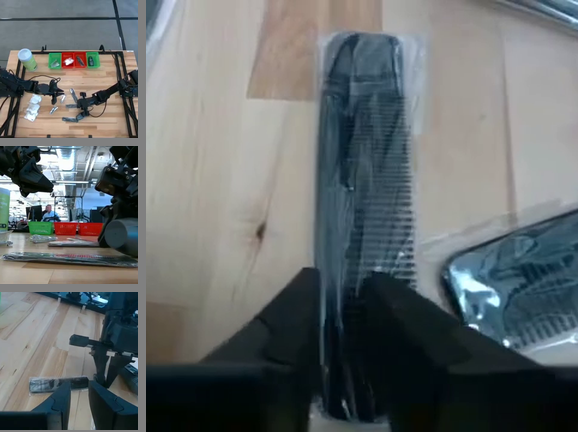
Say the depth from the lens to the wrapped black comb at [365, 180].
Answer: about 9.1 centimetres
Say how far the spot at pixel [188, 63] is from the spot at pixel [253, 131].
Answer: about 2.7 centimetres
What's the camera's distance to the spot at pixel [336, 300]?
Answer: about 8.4 centimetres
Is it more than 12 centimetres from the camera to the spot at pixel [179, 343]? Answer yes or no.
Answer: no
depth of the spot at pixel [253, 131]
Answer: about 9.4 centimetres
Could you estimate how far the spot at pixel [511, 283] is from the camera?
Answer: about 9.1 centimetres
